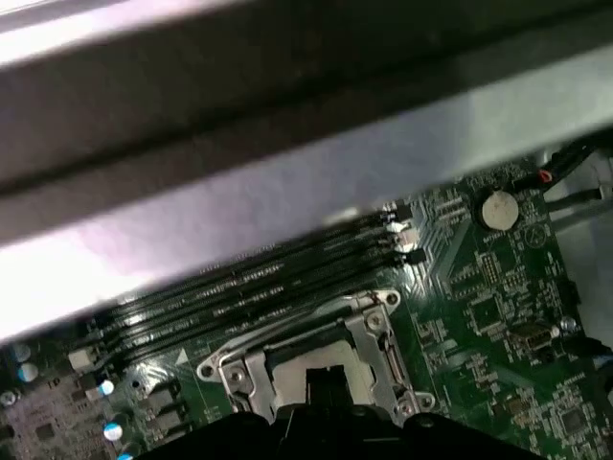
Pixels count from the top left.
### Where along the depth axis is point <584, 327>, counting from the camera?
21.9 centimetres

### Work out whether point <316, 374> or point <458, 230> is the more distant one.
point <458, 230>

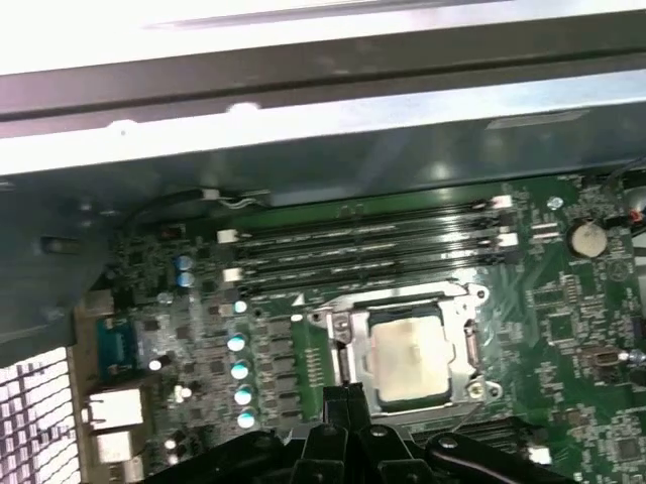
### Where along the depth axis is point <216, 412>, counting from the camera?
21.9 centimetres

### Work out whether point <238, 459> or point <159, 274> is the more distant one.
point <159, 274>

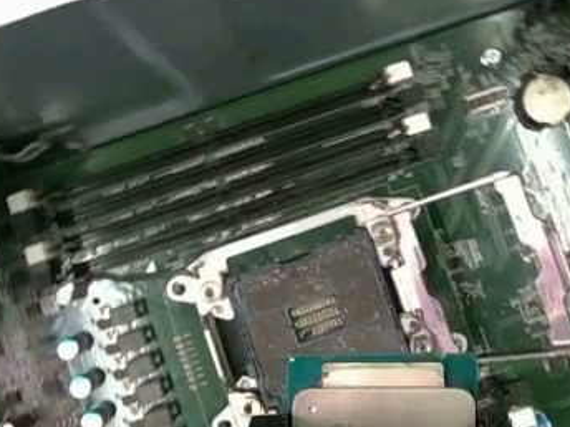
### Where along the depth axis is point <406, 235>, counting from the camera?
25.0 centimetres

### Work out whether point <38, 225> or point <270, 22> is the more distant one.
point <38, 225>

